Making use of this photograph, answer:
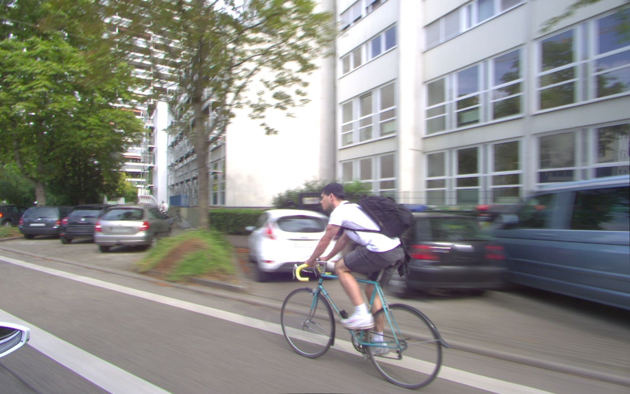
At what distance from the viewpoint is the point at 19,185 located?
3144 cm

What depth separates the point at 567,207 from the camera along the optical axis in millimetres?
4962

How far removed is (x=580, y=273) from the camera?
15.0 feet

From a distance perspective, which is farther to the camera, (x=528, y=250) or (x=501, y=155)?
(x=501, y=155)

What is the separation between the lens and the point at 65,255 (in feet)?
31.6

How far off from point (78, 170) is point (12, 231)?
9.17m

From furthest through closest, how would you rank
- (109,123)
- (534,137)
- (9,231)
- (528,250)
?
(109,123) > (9,231) > (534,137) > (528,250)

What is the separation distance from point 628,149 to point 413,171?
29.3 feet

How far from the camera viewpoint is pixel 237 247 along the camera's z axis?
11.9m

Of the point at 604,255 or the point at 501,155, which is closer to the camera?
the point at 604,255

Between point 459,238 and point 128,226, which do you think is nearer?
point 459,238

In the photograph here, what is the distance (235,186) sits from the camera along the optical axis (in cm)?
1943

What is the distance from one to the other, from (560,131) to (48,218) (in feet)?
68.3

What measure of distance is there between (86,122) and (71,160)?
6.06 metres

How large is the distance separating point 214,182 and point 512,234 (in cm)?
1953

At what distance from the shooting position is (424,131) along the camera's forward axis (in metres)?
17.7

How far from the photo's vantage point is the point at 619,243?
4192 mm

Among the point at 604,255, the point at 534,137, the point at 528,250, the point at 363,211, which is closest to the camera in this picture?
the point at 363,211

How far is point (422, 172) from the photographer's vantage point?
57.9 feet

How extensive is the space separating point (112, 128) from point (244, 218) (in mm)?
12010

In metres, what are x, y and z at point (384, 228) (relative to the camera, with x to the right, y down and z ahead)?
(0.59, 0.21, 2.74)

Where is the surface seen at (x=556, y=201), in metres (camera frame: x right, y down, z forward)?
(4.43, -0.02, 5.92)

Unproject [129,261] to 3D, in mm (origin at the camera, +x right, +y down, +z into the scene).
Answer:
(-4932, 1498, 8556)
